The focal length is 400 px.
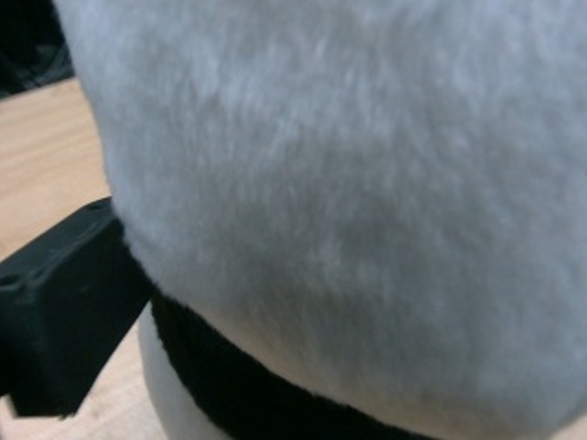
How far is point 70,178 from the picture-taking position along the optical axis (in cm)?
29.9

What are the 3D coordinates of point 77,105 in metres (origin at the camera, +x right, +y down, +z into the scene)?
(-0.189, -0.101, 0.363)

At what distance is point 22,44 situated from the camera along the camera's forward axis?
1.712 meters

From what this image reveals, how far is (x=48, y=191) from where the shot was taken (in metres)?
0.290

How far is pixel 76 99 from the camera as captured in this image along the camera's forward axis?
36.9 cm

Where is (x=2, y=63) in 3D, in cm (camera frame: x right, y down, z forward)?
(-100.8, -54.6, 145.6)

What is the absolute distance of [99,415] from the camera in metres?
0.188

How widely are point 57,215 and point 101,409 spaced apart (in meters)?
0.141

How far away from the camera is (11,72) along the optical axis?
1.467 meters

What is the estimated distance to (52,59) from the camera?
5.808ft

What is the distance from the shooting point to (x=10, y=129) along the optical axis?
0.344 metres

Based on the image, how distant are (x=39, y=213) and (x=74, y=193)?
0.081 ft

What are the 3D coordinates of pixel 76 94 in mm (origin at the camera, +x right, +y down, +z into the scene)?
(-197, -114, 376)

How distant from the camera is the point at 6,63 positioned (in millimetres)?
1466
